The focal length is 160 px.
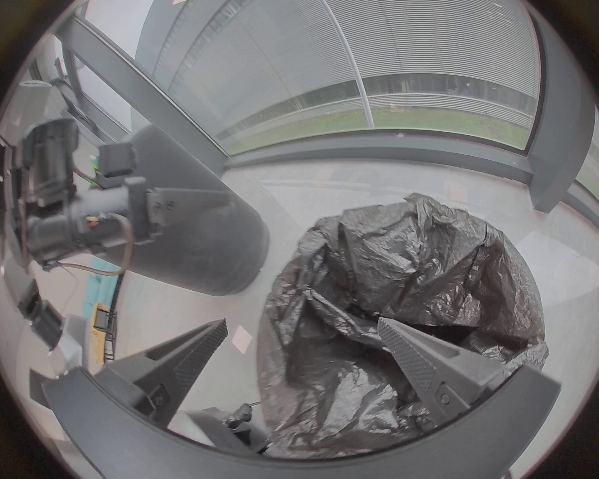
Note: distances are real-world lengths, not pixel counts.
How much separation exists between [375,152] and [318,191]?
21.5 centimetres

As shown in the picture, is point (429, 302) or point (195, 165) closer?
point (429, 302)

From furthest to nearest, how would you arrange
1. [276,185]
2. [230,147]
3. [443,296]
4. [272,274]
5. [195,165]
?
[230,147], [276,185], [272,274], [195,165], [443,296]

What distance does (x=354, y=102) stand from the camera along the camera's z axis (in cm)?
38.2

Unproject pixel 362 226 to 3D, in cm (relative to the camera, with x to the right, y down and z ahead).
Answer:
(4.9, -1.1, 12.0)

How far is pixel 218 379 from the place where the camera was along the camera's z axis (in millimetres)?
378

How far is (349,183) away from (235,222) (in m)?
0.338

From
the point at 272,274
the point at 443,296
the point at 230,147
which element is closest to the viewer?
the point at 443,296

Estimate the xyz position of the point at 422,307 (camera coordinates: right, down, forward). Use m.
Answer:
(0.121, 0.065, 0.127)

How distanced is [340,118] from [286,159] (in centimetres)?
28.5

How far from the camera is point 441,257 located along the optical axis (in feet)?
0.343

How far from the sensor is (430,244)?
10.6cm

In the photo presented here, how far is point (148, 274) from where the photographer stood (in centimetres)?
27.3

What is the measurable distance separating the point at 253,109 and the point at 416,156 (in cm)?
64.0

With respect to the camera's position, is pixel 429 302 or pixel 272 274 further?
pixel 272 274

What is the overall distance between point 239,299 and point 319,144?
1.951 feet

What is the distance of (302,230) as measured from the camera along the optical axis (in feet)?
1.538

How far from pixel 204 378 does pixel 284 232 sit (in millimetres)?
572

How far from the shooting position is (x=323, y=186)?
49.8cm

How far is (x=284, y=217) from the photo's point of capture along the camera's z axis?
20.54 inches

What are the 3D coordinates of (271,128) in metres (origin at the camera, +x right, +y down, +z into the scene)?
(-0.115, -0.496, 0.626)

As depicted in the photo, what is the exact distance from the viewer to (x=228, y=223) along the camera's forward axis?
35.0 centimetres

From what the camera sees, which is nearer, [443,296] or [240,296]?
[443,296]
